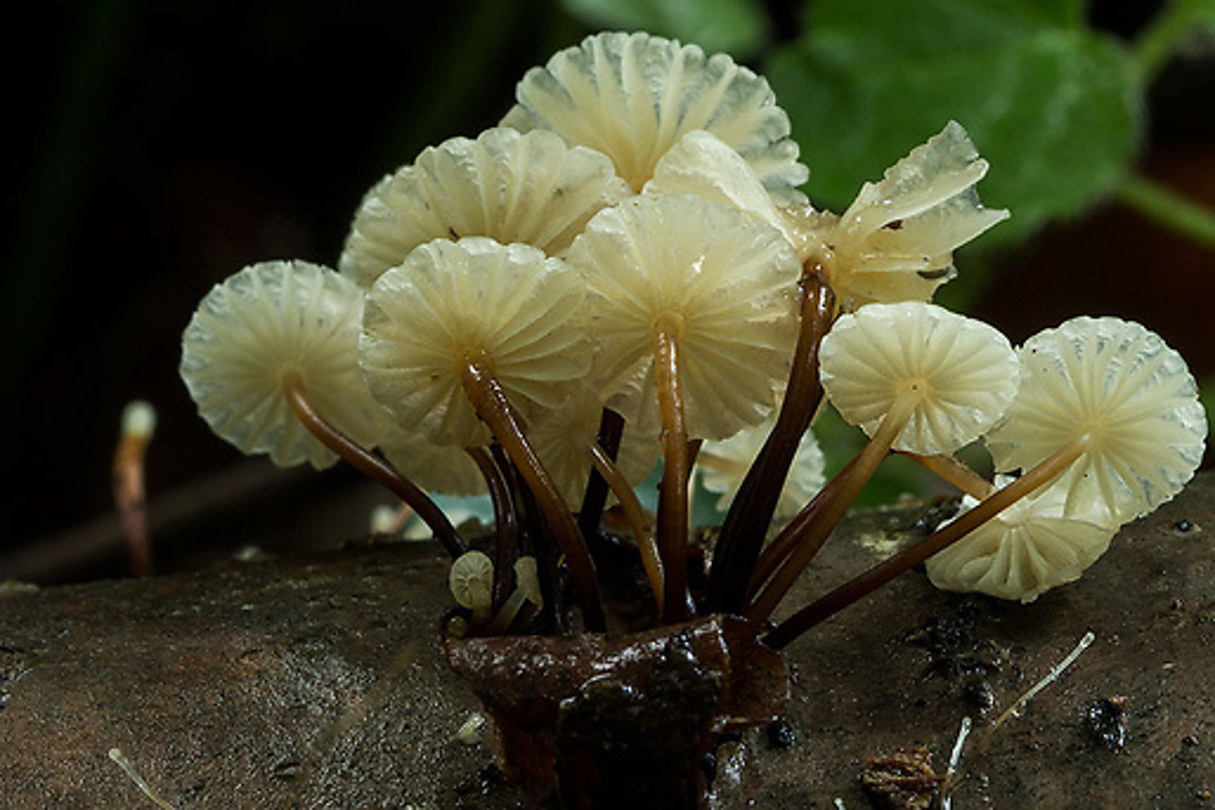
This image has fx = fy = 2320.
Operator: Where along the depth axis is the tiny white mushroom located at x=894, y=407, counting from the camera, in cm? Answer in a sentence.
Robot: From the lens, the tiny white mushroom located at x=894, y=407 is about 9.0 cm away.
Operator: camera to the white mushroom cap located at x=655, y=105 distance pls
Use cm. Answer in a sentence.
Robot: The distance between the lens and the white mushroom cap located at x=655, y=105 is 9.7 cm.
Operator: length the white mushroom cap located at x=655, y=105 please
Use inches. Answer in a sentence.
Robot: The length of the white mushroom cap located at x=655, y=105 is about 0.4 in.
